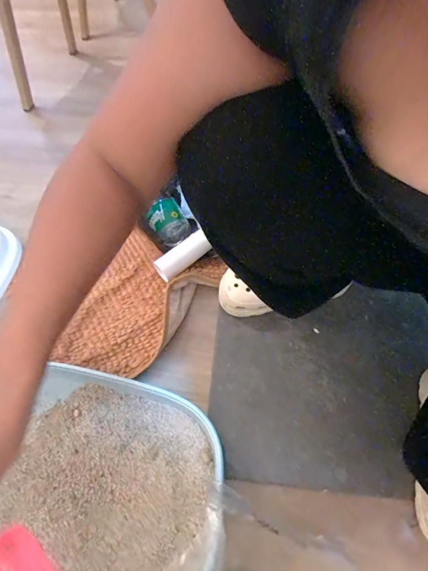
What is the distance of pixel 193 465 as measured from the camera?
431 millimetres

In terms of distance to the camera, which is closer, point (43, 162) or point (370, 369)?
point (370, 369)

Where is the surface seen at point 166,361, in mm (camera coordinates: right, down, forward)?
(-82, 131, 550)

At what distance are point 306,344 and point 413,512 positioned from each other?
26.0 centimetres

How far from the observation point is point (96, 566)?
37.6cm

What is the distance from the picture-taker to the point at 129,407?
0.484 meters

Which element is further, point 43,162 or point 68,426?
point 43,162

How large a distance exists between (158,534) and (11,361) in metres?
0.310

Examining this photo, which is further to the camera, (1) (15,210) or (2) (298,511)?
(1) (15,210)

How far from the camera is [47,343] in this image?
0.248m

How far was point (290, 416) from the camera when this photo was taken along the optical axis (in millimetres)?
493

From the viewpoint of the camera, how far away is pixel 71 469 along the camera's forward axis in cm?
45.1

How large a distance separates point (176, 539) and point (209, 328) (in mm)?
304

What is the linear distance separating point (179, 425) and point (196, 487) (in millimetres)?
82

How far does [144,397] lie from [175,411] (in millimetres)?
51

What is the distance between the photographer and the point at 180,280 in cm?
57.6

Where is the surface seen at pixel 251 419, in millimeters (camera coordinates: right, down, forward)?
(57, 206, 490)

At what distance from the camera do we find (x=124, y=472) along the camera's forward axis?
0.440 m

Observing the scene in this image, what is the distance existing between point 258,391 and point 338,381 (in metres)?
0.133

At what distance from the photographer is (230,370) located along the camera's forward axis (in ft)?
1.727

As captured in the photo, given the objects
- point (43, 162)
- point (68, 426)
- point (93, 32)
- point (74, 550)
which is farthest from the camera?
point (93, 32)

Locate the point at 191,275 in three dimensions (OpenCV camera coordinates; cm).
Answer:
(-4.2, -1.8, 58.8)

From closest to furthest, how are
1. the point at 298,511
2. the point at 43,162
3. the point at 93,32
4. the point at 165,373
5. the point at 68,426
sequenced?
the point at 298,511 → the point at 68,426 → the point at 165,373 → the point at 43,162 → the point at 93,32
